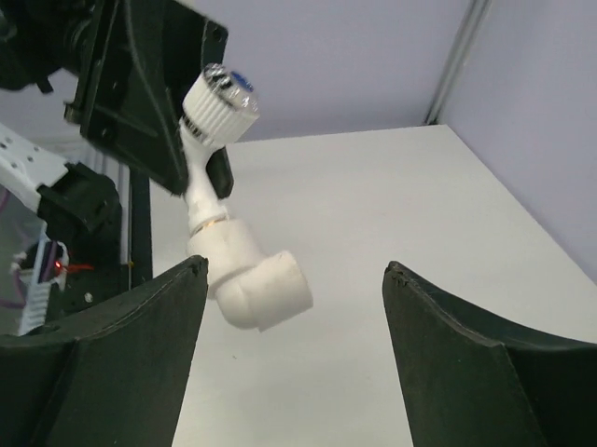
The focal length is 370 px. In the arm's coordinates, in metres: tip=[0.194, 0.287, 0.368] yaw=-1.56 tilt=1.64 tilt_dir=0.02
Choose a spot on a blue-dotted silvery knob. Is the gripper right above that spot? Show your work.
Blue-dotted silvery knob: at (220, 107)
Going straight down, the gripper lands at: (287, 314)
Gap right in the picture: about -0.041 m
Gap up in the picture: about 0.082 m
Picture right, in the arm's axes = (cos(yaw), sin(yaw)) = (cos(-1.56), sin(-1.56)) = (0.011, -1.000)
Picture up, in the arm's axes = (-sin(yaw), cos(yaw)) = (1.000, 0.011)
Move = gap right * picture right + gap up * picture up = -0.041 * (0.011, -1.000) + 0.082 * (1.000, 0.011) = (0.082, 0.042) m
Target = tip + move = (0.194, 0.287) + (0.082, 0.042) = (0.276, 0.329) m
Distance to move = sqrt(0.082^2 + 0.042^2) = 0.092 m
Lined up (within 0.02 m)? 0.092 >= 0.02, so no
